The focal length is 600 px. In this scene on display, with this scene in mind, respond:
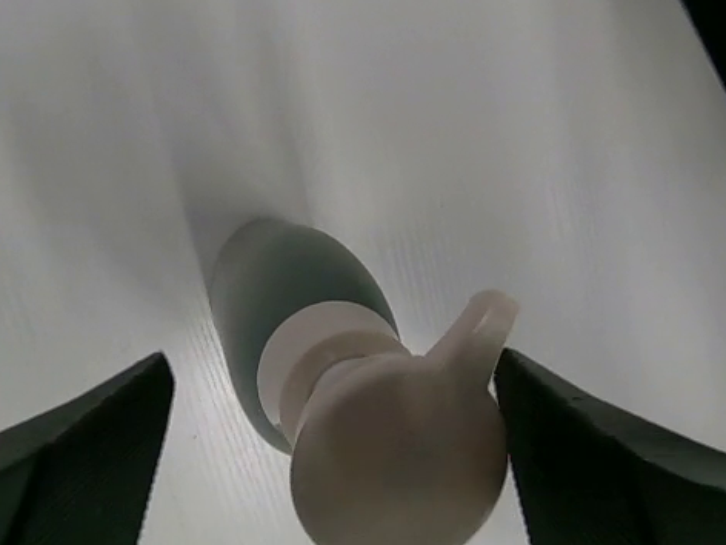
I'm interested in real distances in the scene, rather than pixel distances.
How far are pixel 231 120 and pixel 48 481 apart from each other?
0.805 ft

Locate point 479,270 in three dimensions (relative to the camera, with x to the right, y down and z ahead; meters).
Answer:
(0.068, -0.001, 0.355)

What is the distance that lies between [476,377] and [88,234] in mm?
233

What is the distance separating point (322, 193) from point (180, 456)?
16.1 centimetres

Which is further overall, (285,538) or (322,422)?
(285,538)

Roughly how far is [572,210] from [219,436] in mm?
245

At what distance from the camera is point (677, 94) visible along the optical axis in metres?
0.379

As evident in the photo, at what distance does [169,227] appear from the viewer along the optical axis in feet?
0.990

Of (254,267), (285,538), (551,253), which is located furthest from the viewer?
(551,253)

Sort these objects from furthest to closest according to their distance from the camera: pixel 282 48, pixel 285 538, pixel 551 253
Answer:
1. pixel 551 253
2. pixel 285 538
3. pixel 282 48

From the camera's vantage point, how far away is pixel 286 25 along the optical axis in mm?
307

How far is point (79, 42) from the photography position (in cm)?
28.0

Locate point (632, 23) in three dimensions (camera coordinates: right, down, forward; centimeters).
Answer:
(15.9, -14.7, 36.4)

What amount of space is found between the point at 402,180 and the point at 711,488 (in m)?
0.280

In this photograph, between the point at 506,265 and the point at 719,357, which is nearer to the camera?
the point at 506,265

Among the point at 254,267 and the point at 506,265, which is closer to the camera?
the point at 254,267

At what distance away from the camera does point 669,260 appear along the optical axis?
394 millimetres

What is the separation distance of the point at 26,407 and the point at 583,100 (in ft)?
1.149

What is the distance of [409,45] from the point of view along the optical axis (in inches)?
12.85

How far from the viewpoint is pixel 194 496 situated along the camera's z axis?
1.056 ft

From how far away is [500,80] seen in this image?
34.4cm

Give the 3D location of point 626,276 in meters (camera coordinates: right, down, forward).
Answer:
(0.167, 0.003, 0.386)

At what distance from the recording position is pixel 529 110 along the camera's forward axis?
1.154ft
